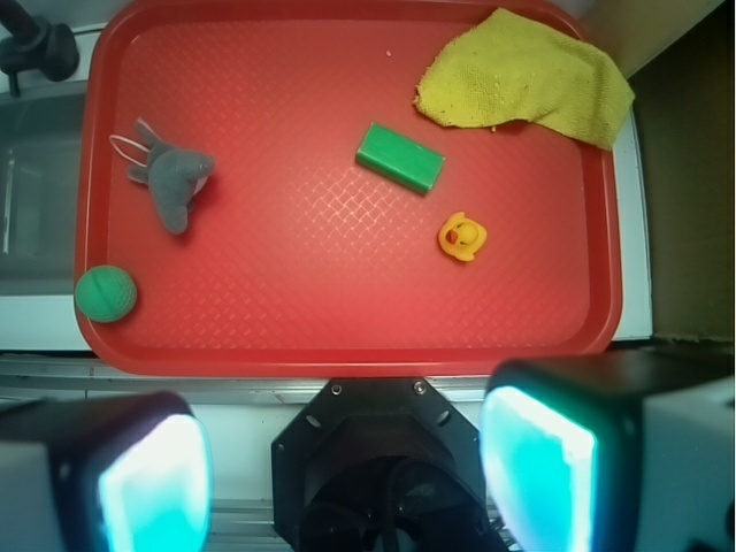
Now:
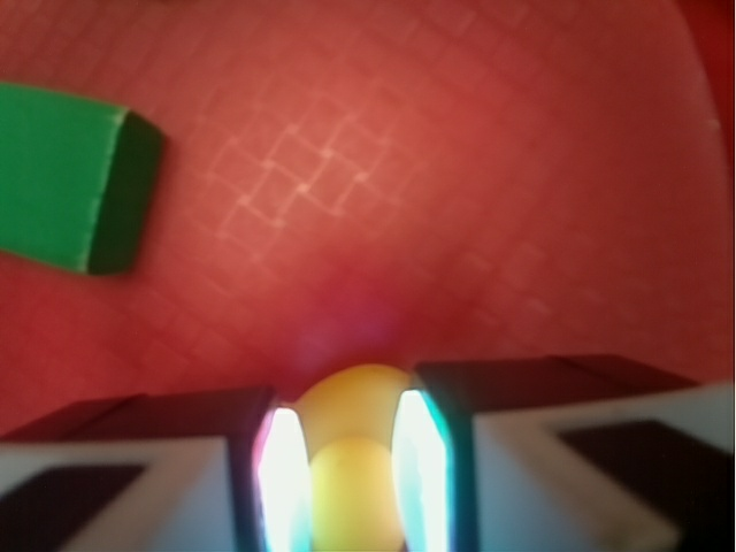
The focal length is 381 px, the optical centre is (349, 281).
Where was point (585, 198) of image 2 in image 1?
[541, 201]
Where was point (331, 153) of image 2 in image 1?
[480, 178]
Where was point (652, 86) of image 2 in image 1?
[564, 176]
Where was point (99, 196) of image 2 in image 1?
[436, 174]
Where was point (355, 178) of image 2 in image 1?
[484, 185]
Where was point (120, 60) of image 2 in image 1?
[430, 143]
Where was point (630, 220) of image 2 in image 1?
[553, 209]
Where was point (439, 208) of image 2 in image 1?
[504, 196]
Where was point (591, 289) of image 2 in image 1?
[540, 225]
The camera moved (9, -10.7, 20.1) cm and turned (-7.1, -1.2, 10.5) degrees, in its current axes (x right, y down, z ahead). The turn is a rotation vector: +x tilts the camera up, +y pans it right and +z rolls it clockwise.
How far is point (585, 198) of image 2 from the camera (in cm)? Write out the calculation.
Match in image 1: (541, 201)
Lens distortion: too large to triangulate
Estimated depth ~ 7.5 cm
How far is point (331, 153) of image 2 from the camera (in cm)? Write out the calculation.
Match in image 1: (480, 178)
Lens distortion: small
Without the rotation = (480, 178) rotated by (7.1, 1.2, -10.5) degrees = (469, 100)
Shift in x = 469 - 331 = 138 px
Pixels from centre = 469 - 349 = 120 px
Depth = (focal length * move right - pixels from centre * move ahead) / shift = (381 * 9 - 120 * 20.1) / 138 = (3429 - 2412) / 138 = 1017 / 138 = 7.4 cm
